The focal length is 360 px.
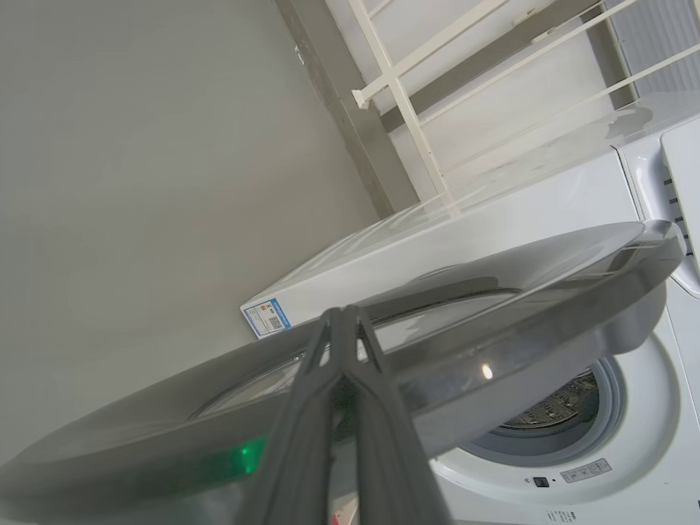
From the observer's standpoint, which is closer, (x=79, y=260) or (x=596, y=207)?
(x=596, y=207)

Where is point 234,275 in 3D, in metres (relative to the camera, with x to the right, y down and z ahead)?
(-0.233, 0.028, 0.719)

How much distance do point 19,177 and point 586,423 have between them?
2.896ft

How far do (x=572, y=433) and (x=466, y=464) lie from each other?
201 millimetres

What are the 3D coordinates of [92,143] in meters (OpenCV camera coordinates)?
(-0.426, -0.197, 0.574)

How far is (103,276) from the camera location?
0.541m

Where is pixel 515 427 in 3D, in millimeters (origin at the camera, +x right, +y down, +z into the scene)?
(272, 273, 584)

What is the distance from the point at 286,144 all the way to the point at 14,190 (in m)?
0.576

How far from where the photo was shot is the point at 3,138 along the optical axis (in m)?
0.483

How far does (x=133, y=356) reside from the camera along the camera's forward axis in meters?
0.547

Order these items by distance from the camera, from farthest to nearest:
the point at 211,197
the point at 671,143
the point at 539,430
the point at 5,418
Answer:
1. the point at 211,197
2. the point at 539,430
3. the point at 5,418
4. the point at 671,143

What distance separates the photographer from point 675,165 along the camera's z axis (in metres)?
0.308

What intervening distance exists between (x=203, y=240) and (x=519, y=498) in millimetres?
742

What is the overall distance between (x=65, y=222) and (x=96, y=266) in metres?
0.079

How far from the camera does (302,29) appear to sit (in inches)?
39.09

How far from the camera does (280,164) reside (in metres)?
0.884

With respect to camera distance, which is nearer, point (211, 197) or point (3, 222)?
point (3, 222)

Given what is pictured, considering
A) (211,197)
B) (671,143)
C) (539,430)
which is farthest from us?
(211,197)

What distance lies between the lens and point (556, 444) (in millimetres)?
539

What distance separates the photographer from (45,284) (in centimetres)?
48.5

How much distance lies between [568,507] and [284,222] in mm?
768

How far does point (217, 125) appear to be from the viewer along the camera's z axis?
0.768 m

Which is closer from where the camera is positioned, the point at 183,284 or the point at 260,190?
the point at 183,284
